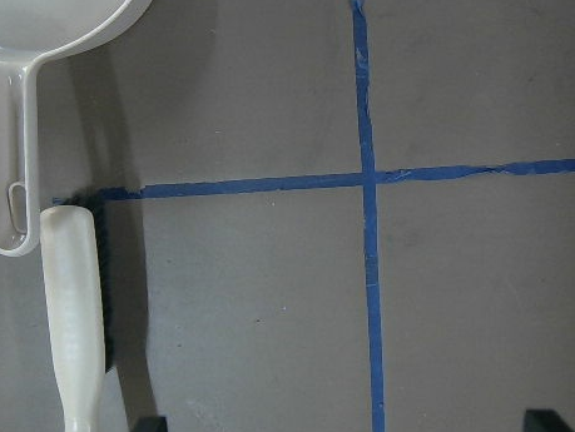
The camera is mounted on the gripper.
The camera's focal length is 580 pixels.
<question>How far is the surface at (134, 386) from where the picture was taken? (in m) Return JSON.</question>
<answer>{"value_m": 0.484}</answer>
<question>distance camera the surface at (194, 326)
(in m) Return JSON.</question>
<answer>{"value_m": 0.473}</answer>
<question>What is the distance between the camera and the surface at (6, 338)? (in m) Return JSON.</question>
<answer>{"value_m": 0.485}</answer>
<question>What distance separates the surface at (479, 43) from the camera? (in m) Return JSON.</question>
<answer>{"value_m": 0.429}</answer>
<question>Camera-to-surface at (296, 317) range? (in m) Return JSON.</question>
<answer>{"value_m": 0.468}</answer>
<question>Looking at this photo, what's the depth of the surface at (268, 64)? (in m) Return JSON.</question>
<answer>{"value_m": 0.442}</answer>
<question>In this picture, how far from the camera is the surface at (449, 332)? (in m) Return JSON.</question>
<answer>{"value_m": 0.462}</answer>
